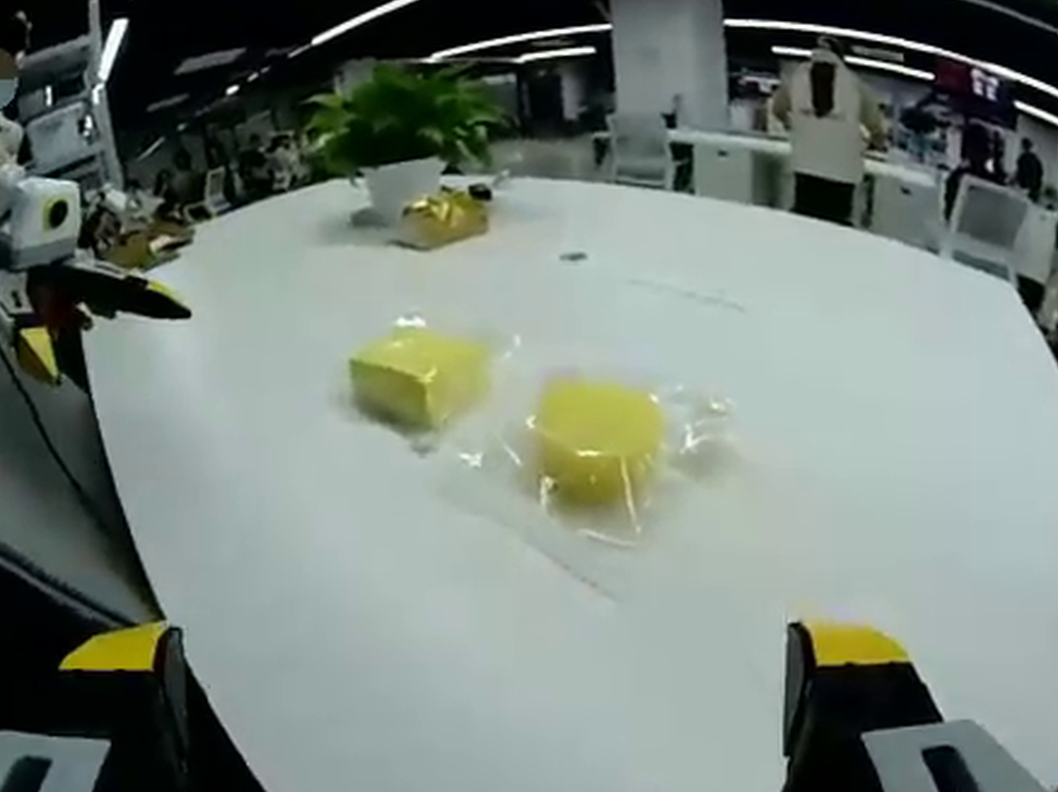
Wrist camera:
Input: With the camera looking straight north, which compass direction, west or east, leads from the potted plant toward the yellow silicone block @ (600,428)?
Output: east
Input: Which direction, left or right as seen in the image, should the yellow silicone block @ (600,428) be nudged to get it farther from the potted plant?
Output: right
